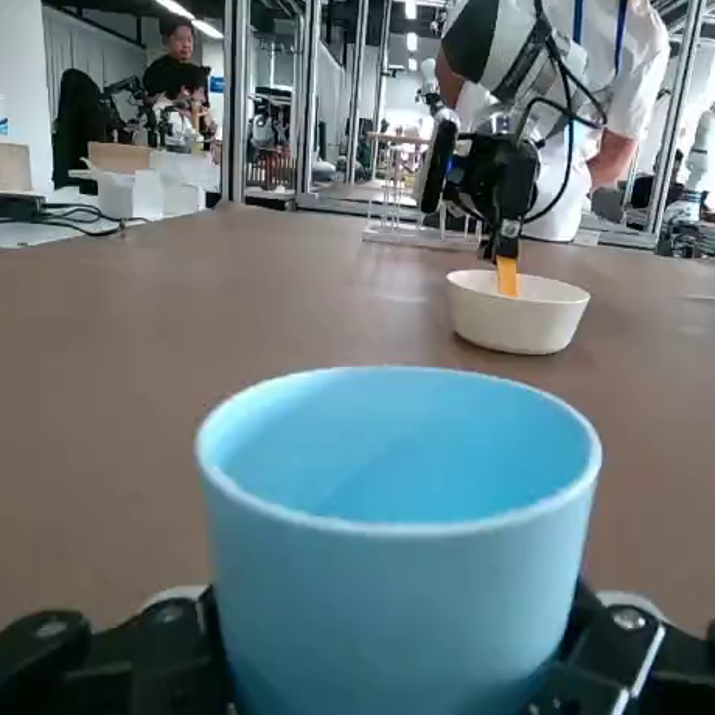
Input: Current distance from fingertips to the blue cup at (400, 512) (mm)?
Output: 22 millimetres
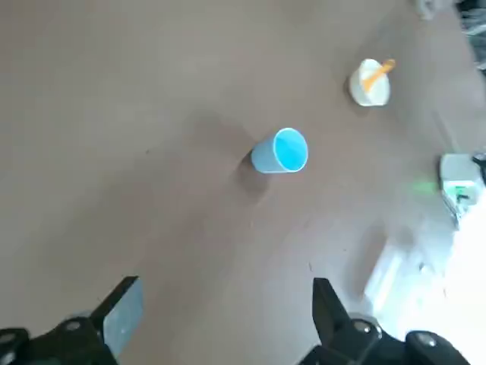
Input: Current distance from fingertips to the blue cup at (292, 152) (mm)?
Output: 412 millimetres
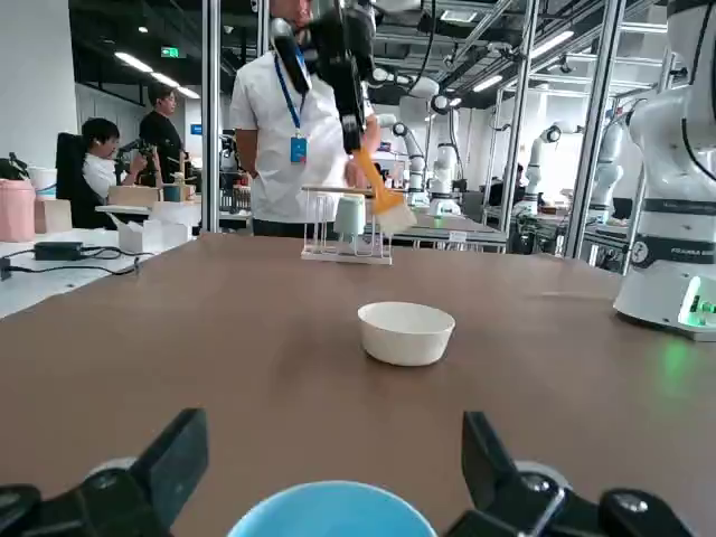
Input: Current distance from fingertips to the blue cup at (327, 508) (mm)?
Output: 46 millimetres
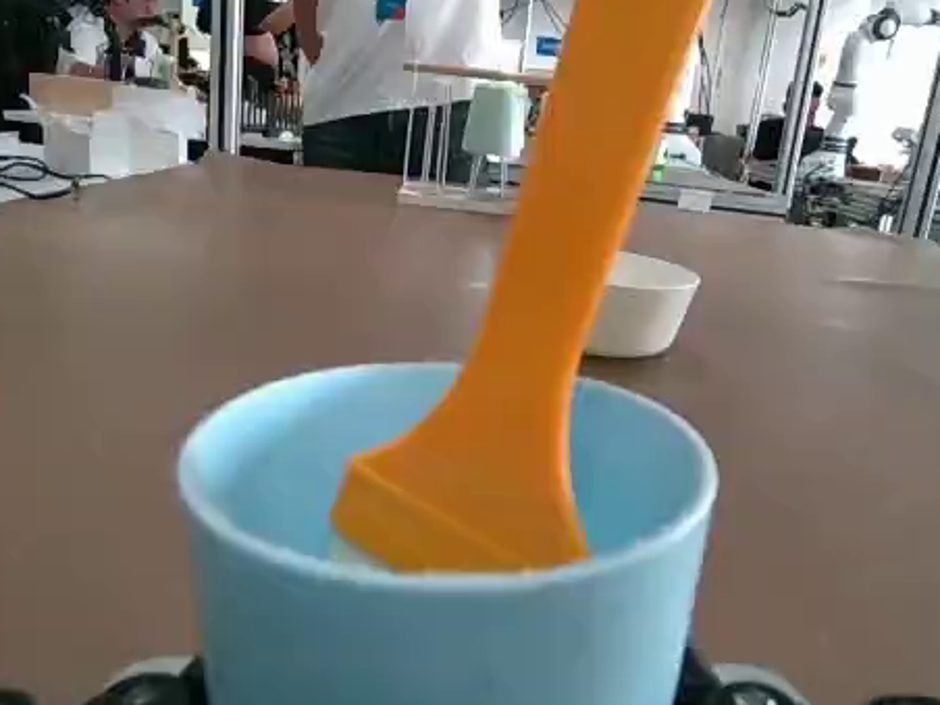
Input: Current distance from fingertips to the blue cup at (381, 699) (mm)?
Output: 80 millimetres
